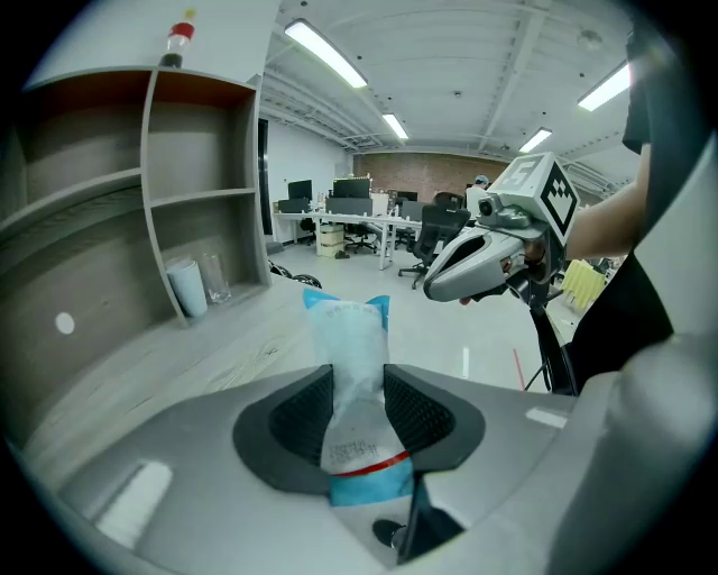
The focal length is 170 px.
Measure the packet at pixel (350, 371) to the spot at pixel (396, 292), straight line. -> around 1921 mm
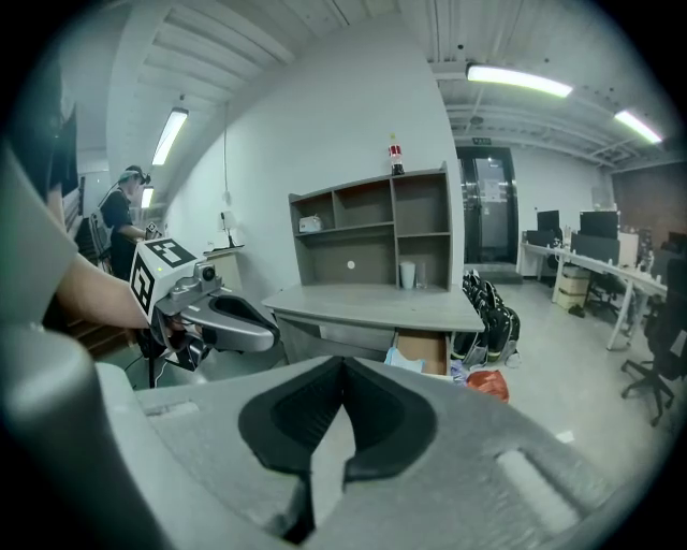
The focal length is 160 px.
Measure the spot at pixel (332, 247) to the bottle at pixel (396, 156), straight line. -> around 651 mm
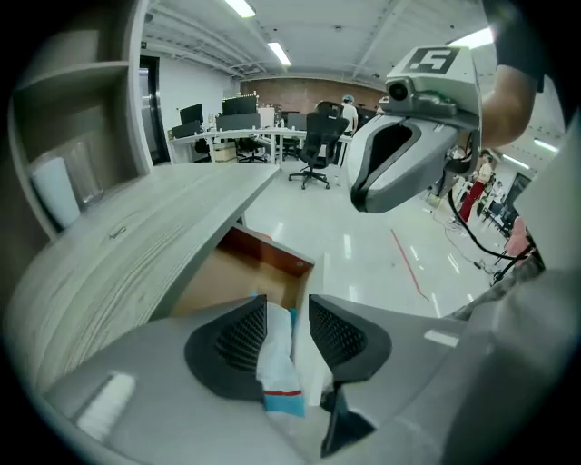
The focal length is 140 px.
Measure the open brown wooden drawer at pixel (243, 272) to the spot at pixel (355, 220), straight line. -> around 1449 mm
